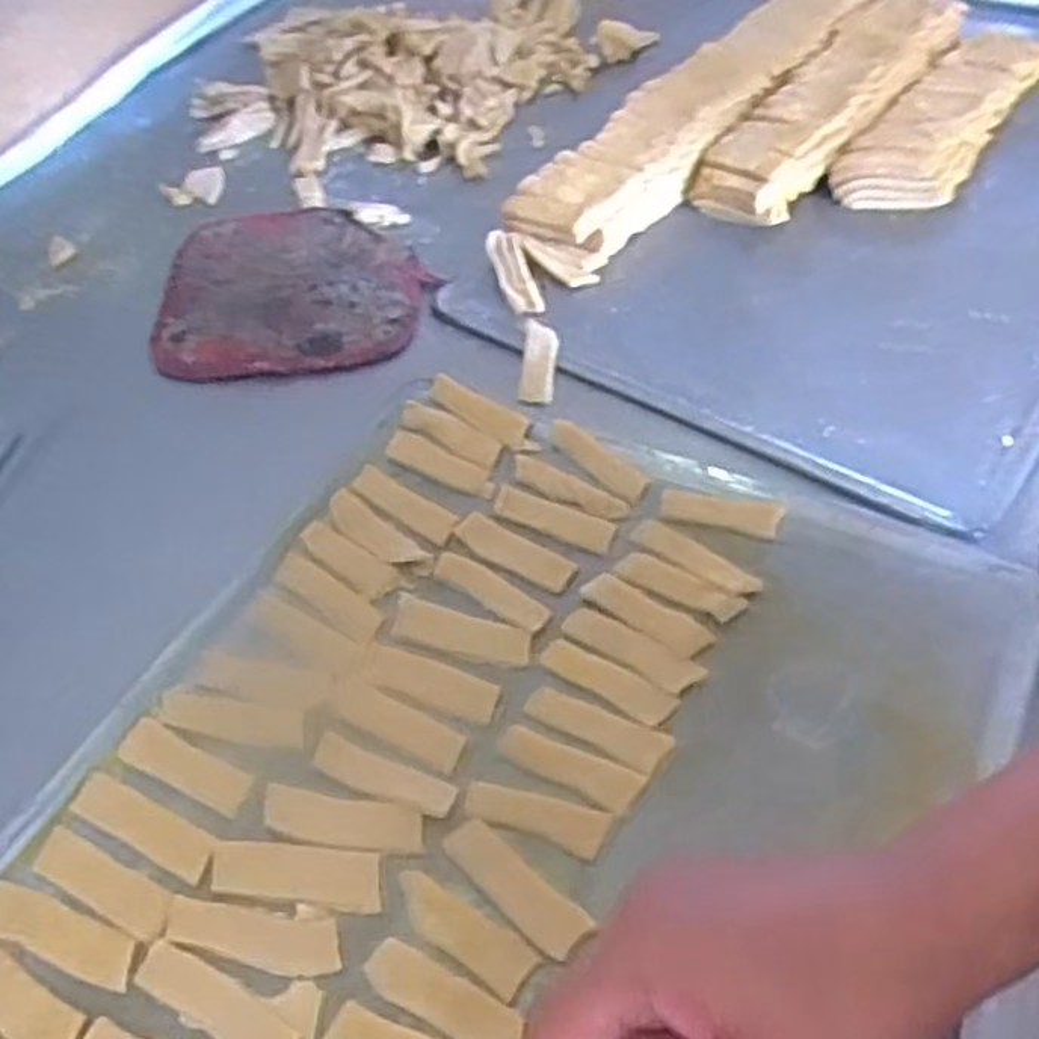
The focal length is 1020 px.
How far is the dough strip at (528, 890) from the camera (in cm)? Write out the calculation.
Endpoints: (456, 828), (577, 944)
Physical size ≈ 6.1 cm
Size in the image = √((577 - 456)² + (944 - 828)²) = 168 px
Depth = focal length · physical size / size in the image = 1020 · 6.1 / 168 = 37.0 cm
